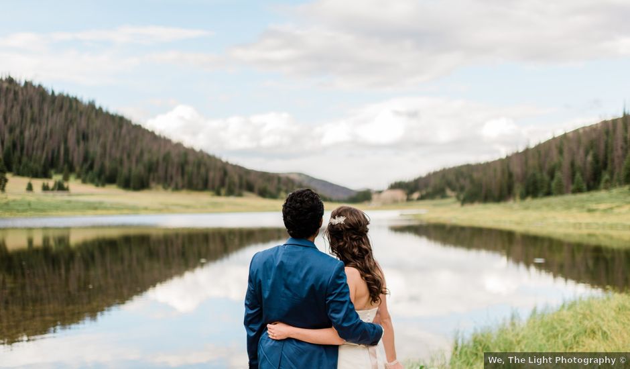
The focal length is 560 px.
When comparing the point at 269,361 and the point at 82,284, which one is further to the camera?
the point at 82,284

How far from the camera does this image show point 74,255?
2950 centimetres

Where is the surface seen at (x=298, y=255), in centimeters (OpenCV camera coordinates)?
(-12, 52, 409)

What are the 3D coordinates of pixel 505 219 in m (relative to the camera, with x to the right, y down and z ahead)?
(24.94, 4.53, 73.44)

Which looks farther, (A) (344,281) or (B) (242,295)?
(B) (242,295)

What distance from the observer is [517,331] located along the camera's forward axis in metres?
11.3

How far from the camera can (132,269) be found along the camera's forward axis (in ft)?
82.0

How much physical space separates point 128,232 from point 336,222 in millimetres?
46905

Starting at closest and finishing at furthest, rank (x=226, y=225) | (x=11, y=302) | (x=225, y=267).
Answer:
(x=11, y=302)
(x=225, y=267)
(x=226, y=225)

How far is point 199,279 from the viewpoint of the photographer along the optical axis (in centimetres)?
2253

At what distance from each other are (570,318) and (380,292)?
932cm

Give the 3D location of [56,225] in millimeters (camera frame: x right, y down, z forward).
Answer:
(-27042, 4314, 58562)

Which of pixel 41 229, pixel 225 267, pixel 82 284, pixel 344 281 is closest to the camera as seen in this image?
pixel 344 281

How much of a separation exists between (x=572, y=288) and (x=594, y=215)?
47138 mm

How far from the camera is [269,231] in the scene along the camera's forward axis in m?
53.2

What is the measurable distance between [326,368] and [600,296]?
14649 millimetres

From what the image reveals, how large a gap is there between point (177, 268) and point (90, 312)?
9.25 metres

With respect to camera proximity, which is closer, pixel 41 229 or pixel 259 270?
pixel 259 270

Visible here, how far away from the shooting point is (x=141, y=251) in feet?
105

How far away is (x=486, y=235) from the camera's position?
47156 mm

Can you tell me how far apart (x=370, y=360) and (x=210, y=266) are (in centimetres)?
2271

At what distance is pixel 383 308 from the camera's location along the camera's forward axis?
4.70m

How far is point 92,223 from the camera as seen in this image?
208 feet
